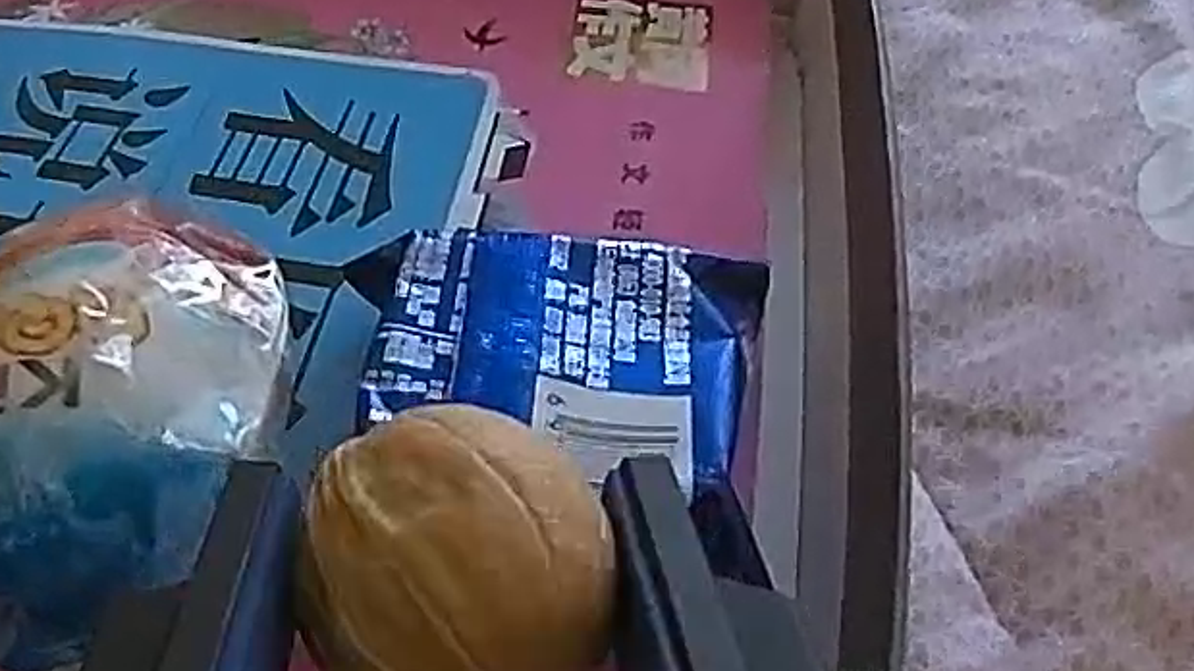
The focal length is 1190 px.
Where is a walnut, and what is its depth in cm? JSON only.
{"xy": [456, 571], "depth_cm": 9.9}
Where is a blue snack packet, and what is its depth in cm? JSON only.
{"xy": [569, 340], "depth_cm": 16.5}
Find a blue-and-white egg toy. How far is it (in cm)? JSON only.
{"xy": [103, 403], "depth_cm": 13.0}
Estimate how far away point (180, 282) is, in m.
0.14
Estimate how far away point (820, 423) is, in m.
0.18
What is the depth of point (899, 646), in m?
0.12
